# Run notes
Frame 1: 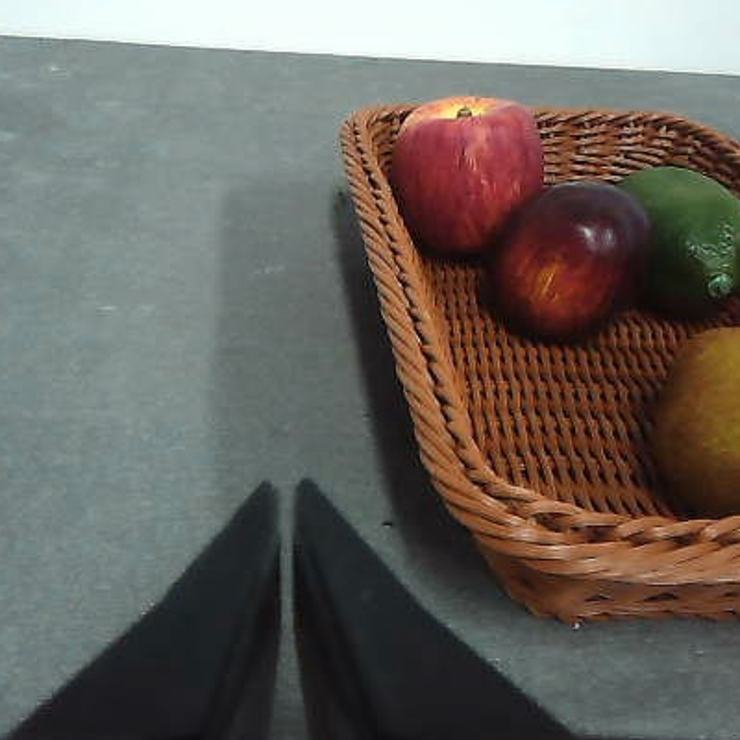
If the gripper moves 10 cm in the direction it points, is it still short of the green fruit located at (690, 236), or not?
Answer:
yes
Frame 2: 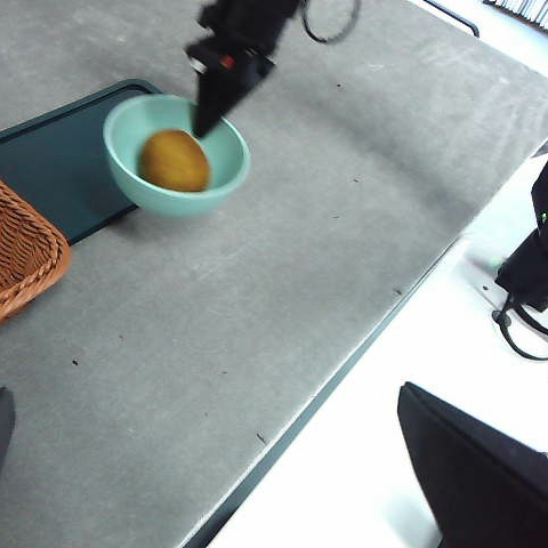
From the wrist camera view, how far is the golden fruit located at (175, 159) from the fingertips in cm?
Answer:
37.8
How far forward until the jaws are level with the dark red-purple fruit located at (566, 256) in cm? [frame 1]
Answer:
20.2
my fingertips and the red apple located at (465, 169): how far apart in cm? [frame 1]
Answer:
26.8
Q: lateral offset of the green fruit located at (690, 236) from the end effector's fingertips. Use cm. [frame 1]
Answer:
right: 16.3
